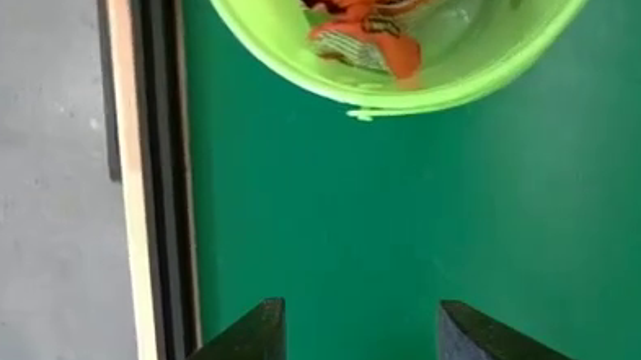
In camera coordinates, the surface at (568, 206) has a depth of 0.30 meters.
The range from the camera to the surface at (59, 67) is 1.23 meters.
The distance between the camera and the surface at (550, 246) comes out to 0.30 meters.
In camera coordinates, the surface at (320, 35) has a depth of 0.25 meters.
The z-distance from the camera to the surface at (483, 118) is 0.30 meters.
